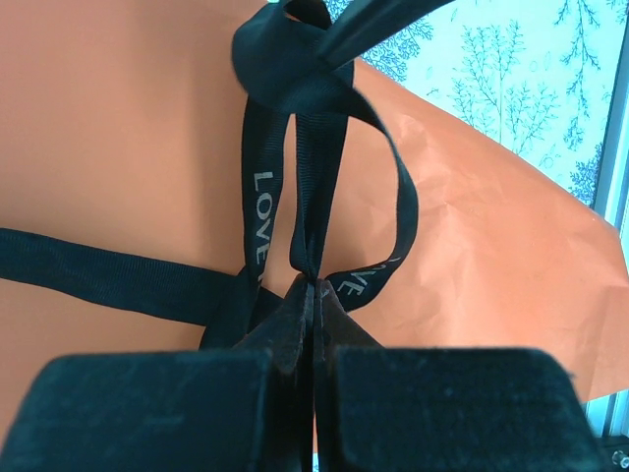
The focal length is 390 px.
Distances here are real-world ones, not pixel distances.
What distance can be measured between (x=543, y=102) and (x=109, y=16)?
250 millimetres

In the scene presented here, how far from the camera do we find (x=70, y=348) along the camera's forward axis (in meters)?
0.158

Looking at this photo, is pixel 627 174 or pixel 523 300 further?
pixel 627 174

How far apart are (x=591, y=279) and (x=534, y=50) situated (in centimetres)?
14.5

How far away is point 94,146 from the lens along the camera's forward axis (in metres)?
0.151

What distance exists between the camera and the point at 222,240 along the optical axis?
6.76 inches

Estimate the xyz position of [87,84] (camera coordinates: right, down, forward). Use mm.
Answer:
(-87, -60, 149)

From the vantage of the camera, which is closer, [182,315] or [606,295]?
[182,315]

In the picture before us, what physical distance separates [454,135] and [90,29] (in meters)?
0.170

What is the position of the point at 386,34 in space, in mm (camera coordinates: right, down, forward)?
(17, -44, 84)

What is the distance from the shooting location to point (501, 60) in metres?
0.235

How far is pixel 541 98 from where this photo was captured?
9.70 inches

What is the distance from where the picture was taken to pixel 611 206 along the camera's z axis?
27.6 centimetres

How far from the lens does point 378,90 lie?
0.626ft

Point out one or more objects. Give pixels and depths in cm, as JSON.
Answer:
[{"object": "ribbon", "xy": [260, 197], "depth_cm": 16.2}]

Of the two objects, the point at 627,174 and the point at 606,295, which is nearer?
the point at 606,295

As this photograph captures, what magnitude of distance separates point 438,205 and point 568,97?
0.476ft

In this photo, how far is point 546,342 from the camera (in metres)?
0.220
